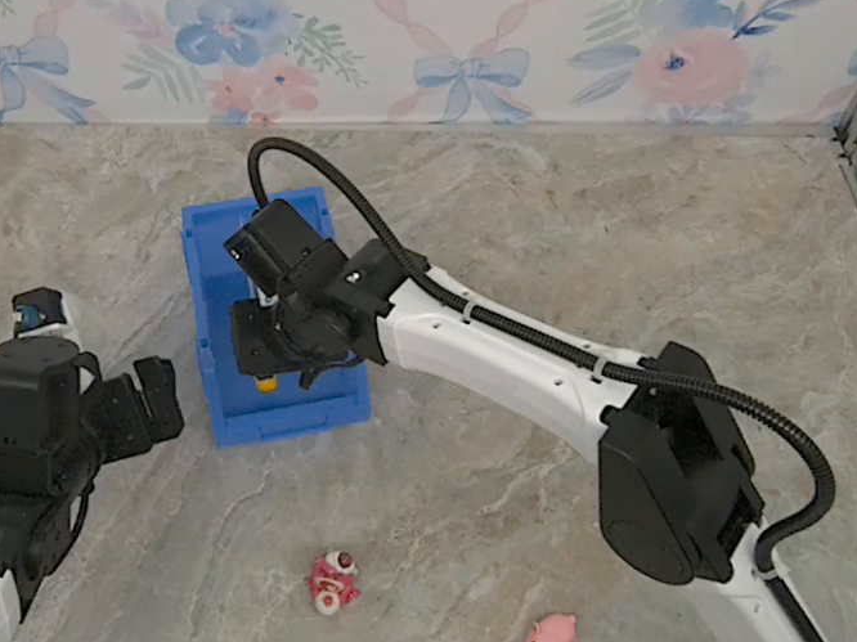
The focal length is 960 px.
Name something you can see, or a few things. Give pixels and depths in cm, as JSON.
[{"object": "pink pig toy", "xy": [550, 638], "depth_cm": 82.3}, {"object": "red white small toy", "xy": [332, 583], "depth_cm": 82.9}]
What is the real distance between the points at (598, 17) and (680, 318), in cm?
36.3
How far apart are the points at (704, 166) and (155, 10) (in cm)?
69.4
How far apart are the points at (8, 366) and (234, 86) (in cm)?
65.4
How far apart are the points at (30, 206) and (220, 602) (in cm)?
53.6
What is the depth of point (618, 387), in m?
0.577
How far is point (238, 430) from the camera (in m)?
0.916
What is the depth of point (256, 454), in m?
0.950
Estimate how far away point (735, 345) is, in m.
1.029
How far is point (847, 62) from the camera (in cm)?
118.6
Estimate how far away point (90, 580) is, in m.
0.875
